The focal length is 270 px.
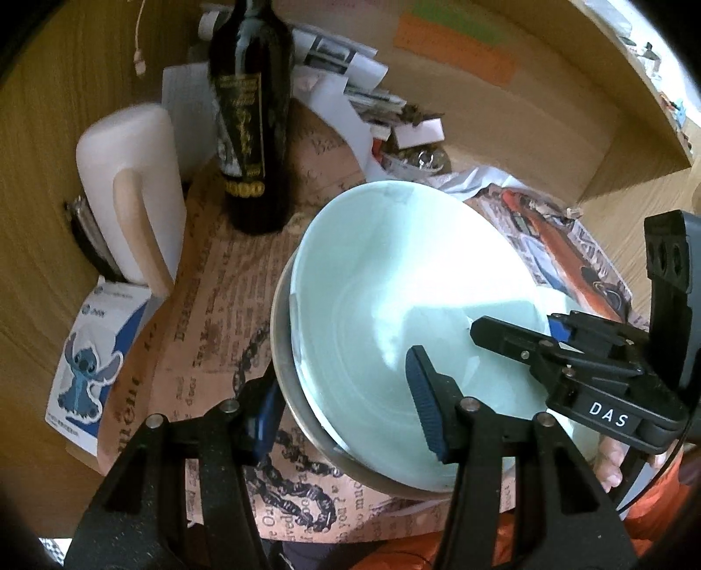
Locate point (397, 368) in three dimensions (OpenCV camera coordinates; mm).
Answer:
(26, 45, 135)

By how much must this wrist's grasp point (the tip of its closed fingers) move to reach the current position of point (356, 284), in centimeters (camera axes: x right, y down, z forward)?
(0.5, -3.5, 1.1)

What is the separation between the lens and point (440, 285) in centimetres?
16.2

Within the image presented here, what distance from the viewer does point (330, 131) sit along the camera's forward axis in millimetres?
243

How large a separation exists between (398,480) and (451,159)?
19.17 inches

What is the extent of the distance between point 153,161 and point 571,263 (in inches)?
22.81

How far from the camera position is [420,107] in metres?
0.35

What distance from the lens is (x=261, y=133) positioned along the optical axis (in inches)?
7.10

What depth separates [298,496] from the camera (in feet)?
0.39

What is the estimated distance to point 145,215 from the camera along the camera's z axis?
0.12 m

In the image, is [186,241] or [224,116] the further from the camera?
[186,241]

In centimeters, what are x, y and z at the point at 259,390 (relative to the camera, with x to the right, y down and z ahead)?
(-3.1, 3.7, 8.5)

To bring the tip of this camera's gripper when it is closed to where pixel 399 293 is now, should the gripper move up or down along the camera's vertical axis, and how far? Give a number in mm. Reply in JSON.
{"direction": "up", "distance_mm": 29}

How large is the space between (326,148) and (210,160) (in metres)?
0.12

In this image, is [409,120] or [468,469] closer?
[468,469]

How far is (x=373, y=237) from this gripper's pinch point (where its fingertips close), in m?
0.06

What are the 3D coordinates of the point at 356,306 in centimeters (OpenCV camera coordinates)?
(0.4, 1.2, 14.0)

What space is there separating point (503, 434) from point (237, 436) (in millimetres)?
80

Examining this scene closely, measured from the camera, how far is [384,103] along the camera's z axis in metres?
0.26

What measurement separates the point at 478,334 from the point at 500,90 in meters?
0.42

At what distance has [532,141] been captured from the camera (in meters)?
0.37

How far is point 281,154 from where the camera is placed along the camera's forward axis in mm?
212

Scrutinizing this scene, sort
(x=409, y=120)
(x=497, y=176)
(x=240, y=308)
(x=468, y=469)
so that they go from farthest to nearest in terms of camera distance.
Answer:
(x=497, y=176) > (x=409, y=120) > (x=240, y=308) > (x=468, y=469)

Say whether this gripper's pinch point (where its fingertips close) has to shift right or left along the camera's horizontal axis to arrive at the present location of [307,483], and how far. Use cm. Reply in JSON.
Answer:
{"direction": "left", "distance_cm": 2.4}

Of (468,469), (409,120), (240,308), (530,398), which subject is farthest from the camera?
(409,120)

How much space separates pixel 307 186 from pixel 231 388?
8.29 inches

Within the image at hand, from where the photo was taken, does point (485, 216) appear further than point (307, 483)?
Yes
